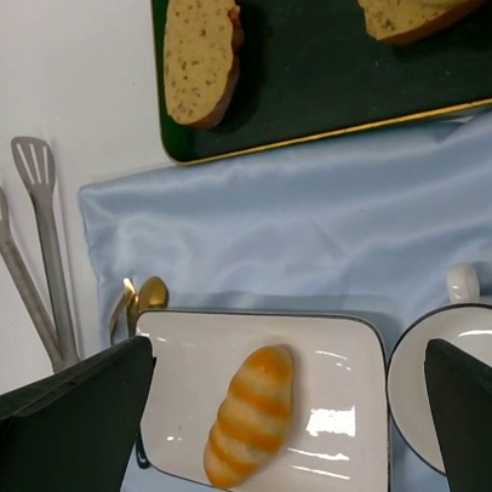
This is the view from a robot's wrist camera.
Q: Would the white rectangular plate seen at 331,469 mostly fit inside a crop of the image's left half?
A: No
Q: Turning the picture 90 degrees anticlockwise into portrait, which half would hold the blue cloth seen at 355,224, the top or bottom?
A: Top
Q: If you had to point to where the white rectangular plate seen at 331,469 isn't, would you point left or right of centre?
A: Left
